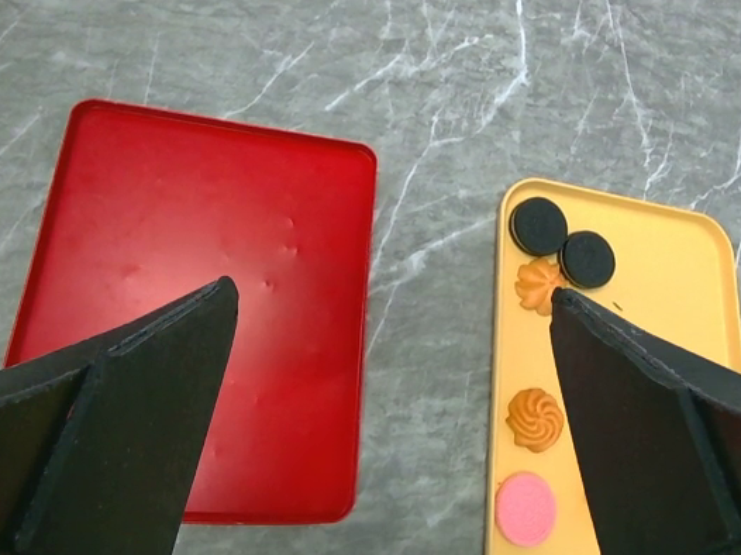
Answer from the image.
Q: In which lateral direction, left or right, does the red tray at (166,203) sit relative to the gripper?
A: left
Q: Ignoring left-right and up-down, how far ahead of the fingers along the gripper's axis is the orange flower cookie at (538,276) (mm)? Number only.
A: 156
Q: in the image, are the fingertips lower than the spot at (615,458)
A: no
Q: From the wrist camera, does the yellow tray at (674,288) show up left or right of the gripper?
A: right
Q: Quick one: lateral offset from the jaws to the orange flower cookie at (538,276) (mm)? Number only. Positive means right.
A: 97
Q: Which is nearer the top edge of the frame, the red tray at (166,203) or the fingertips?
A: the red tray at (166,203)
